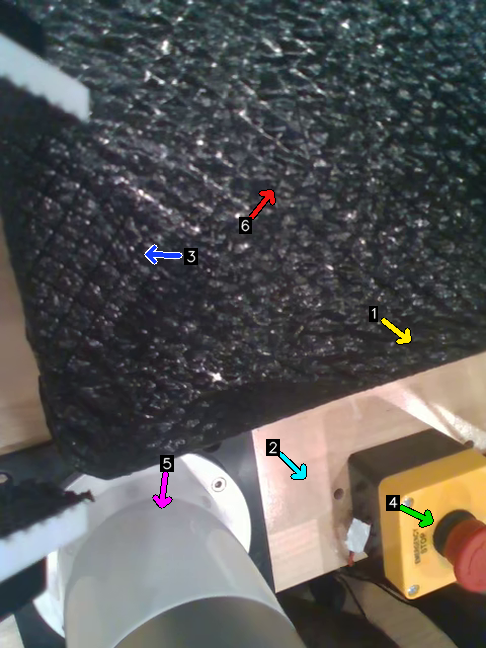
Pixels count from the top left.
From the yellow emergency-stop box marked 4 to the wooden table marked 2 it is 8 centimeters.
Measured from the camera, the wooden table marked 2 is 38 centimeters away.
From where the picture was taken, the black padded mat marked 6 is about 24 centimeters away.
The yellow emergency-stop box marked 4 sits 35 centimeters from the camera.
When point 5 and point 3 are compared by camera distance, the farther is point 5.
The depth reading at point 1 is 29 centimeters.
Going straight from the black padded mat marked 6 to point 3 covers 5 centimeters.
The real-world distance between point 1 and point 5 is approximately 14 centimeters.
